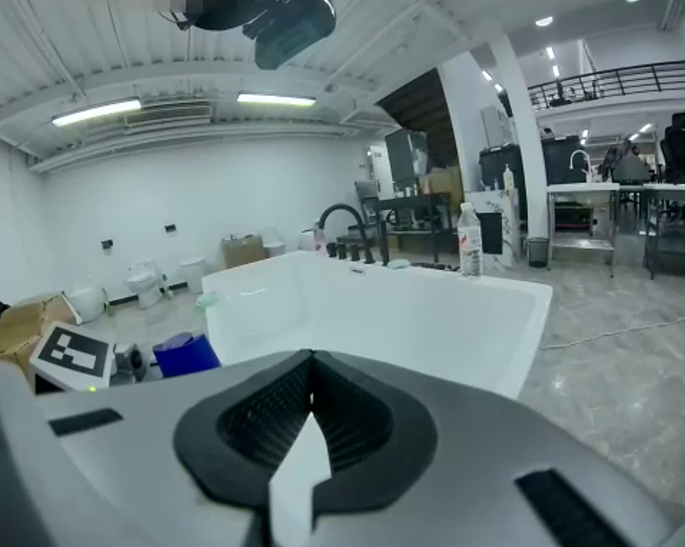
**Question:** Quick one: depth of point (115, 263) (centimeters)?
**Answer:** 238 cm

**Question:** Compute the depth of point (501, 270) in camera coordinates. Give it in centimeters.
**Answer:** 198 cm

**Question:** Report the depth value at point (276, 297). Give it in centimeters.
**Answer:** 144 cm

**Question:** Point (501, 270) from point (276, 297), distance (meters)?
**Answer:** 2.15 m

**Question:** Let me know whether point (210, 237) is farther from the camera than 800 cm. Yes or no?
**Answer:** no

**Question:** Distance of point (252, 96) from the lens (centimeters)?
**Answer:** 202 cm

